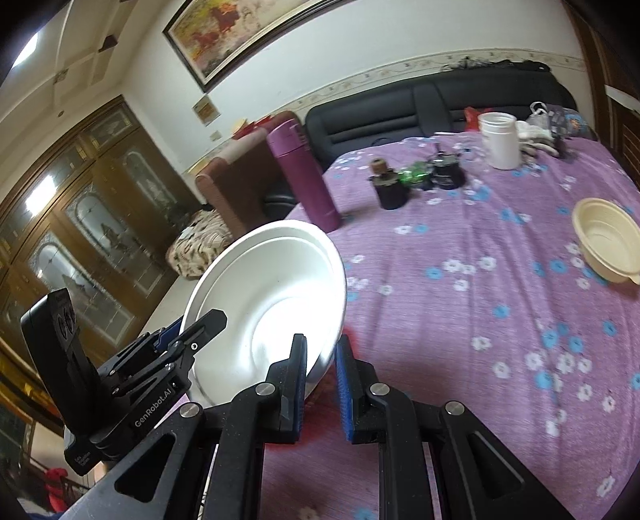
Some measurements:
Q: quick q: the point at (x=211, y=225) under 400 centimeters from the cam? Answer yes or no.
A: yes
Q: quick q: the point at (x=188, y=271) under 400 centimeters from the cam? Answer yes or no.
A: yes
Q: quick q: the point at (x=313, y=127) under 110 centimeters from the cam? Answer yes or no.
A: no
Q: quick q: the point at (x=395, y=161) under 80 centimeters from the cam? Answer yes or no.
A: yes
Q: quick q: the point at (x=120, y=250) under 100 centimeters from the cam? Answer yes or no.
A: no
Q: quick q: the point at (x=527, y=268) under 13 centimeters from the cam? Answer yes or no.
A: no
